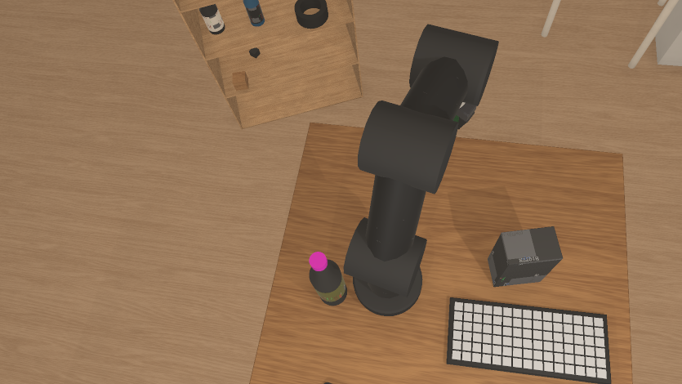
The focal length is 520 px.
the bottle @ column 327, row 279 to the box @ column 523, row 256 dist (mm) ... 354
Euclidean pixel column 387, row 350–the keyboard @ column 528, row 341 (mm) ... 274
range to pixel column 84, row 201 (mm) ... 2178
